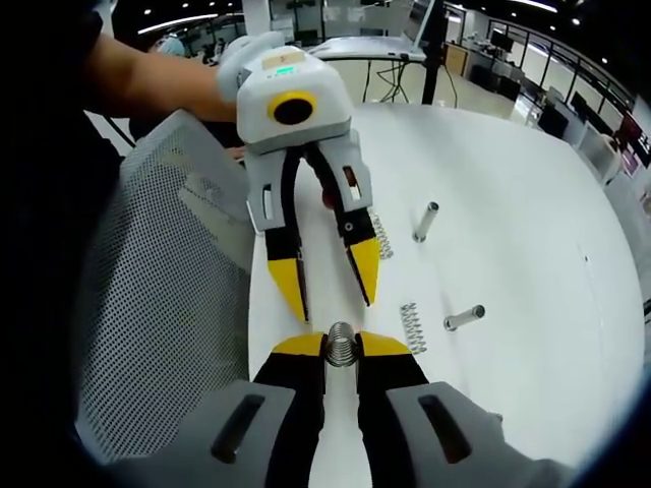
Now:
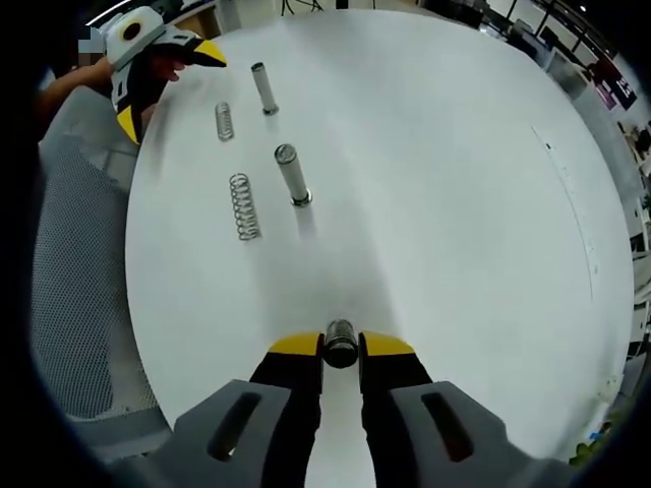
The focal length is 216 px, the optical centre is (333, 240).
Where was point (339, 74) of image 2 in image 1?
[462, 206]
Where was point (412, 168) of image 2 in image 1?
[511, 304]
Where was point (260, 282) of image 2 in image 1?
hidden
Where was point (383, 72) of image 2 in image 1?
[491, 206]
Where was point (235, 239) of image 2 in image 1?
hidden
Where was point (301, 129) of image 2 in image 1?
[447, 266]
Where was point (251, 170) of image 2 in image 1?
[414, 298]
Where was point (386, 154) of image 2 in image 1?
[498, 293]
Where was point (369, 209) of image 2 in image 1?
[489, 336]
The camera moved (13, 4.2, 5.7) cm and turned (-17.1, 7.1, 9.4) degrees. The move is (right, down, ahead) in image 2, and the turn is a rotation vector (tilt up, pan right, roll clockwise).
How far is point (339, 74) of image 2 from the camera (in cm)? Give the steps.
In image 1: (462, 206)
Lens distortion: too large to triangulate
Depth by eye ≈ 20.0 cm
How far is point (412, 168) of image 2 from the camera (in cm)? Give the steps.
In image 1: (511, 304)
Lens distortion: too large to triangulate
Depth by eye ≈ 16.5 cm
